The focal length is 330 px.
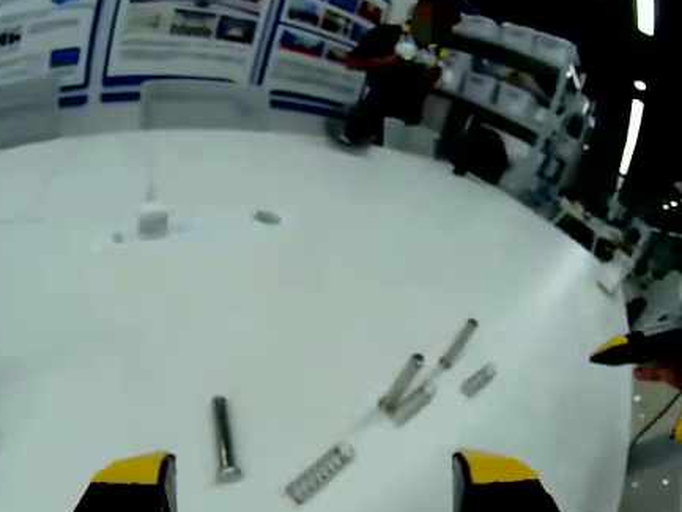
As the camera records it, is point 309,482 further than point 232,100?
No

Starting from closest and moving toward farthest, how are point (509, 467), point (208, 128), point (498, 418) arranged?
point (509, 467), point (498, 418), point (208, 128)

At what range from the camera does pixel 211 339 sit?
25.1 cm

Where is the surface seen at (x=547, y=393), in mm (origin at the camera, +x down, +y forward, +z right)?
(154, 325, 256)

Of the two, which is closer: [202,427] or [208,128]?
[202,427]

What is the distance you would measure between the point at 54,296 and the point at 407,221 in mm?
583

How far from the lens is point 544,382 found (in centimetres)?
34.2

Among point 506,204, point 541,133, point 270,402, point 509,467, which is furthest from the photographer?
point 541,133

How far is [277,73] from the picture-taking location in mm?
2028

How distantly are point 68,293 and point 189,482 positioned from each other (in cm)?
21.0

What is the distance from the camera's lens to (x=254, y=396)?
0.219 metres

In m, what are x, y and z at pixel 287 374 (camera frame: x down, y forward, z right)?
(0.092, 0.247, -0.041)

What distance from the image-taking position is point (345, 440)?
0.691 feet

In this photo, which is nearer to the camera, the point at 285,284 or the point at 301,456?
the point at 301,456

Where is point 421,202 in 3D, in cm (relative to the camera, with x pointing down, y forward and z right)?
(-13.5, 81.0, 20.0)

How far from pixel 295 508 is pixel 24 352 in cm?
23.6

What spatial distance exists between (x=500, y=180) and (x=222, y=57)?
2055mm

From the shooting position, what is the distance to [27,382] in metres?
0.147

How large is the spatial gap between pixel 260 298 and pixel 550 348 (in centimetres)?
41.6

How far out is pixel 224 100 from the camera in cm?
90.0

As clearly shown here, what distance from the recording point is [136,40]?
1.300 metres

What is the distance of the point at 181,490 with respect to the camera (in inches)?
5.55

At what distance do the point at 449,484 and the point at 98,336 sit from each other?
29.8 centimetres
